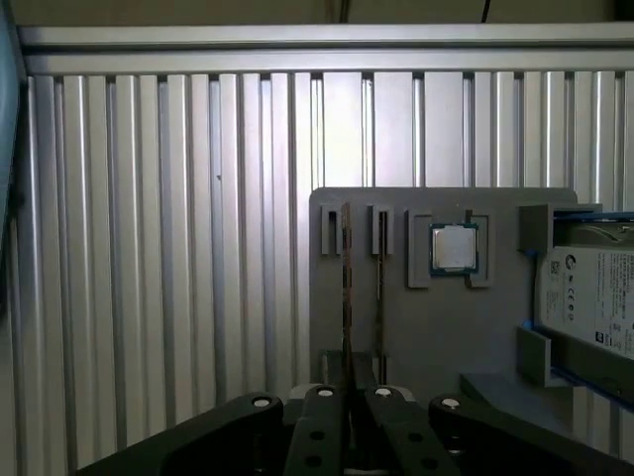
(1) Less than 40 centimeters between the lens and the processor chip at (454, 249)? (yes/no)
Solution: yes
(2) Next, the distance between the hard drive at (594, 297) and the surface at (553, 248). Round it.
Solution: Just about 5 centimeters.
(3) how far away is the hard drive at (594, 297) from the camera in this shot
Round it.
Solution: I'd say 23 centimeters.
(4) The grey tray at (446, 347) is how far from the camera? Round it.
Solution: Approximately 30 centimeters.
(5) distance the grey tray at (446, 347) and the surface at (283, 295)
Round it.
Solution: Roughly 13 centimeters in a straight line.
(6) Tell me the distance from the camera to the slatted table at (150, 249). Round it.
Solution: The slatted table at (150, 249) sits about 30 centimeters away.
